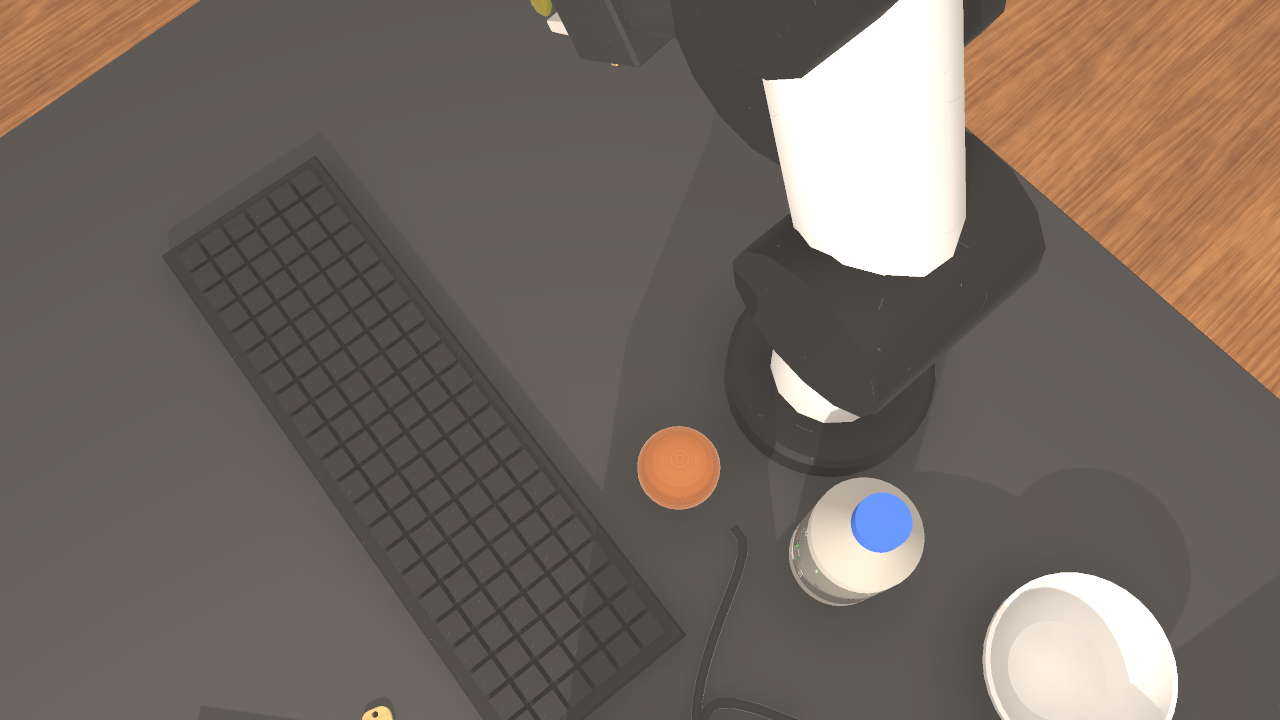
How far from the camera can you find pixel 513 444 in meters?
0.681

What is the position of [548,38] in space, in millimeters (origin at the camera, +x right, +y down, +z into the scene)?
(-71, -250, 800)

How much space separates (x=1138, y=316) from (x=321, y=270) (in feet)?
1.891

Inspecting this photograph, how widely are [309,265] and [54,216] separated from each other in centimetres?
20.5

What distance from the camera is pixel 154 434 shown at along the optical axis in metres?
0.703

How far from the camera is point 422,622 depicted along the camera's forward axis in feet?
2.127

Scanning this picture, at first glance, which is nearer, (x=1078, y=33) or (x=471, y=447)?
(x=471, y=447)

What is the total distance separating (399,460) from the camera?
0.678m

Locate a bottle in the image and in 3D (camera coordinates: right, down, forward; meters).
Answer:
(856, 542), at (0.117, 0.098, 0.553)

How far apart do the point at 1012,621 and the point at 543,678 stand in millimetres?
296

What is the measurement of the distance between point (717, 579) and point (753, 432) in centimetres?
9.9

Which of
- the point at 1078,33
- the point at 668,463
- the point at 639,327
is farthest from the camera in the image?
the point at 1078,33

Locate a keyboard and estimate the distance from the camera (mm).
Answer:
(422, 455), 682 mm

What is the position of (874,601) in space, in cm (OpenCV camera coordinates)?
(15.1, 15.6, 66.3)

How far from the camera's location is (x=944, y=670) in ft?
2.131

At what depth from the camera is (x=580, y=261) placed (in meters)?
0.740

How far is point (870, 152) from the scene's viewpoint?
40.8 cm

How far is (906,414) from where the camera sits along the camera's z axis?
2.185ft

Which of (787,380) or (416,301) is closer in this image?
(787,380)
